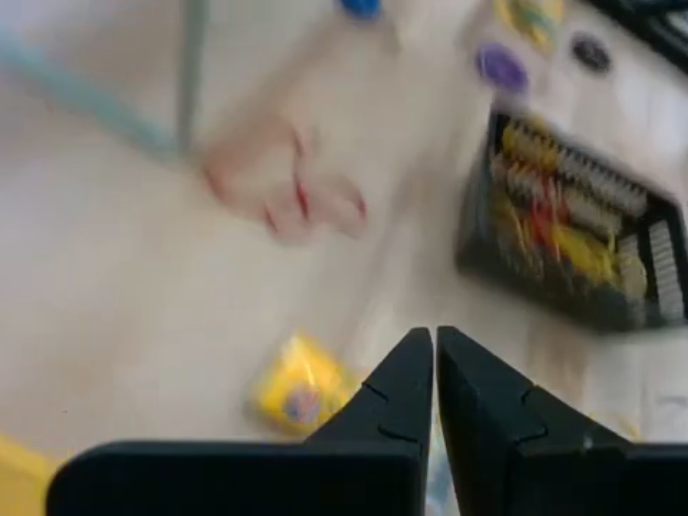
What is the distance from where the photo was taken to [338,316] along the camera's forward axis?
0.240 metres

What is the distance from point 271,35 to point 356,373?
24.8 centimetres

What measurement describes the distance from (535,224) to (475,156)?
2.74 inches

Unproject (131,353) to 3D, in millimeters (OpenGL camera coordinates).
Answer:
(-88, -40, -202)

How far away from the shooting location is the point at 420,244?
0.924ft

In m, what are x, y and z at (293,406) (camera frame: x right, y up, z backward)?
(-0.021, -0.061, -0.195)

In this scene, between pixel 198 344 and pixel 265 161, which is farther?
pixel 265 161

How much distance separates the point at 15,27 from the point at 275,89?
0.139 meters

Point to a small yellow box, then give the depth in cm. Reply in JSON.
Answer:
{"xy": [300, 390], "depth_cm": 19.5}

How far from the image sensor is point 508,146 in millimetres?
306

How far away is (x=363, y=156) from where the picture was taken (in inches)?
12.00

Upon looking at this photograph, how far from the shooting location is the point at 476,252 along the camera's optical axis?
0.852ft

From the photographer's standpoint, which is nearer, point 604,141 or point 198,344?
point 198,344

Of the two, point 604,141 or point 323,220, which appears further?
point 604,141

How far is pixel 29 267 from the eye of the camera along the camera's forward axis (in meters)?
0.207

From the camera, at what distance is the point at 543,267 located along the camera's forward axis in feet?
0.810

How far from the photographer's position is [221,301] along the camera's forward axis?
225mm

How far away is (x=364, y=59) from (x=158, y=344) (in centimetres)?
26.3
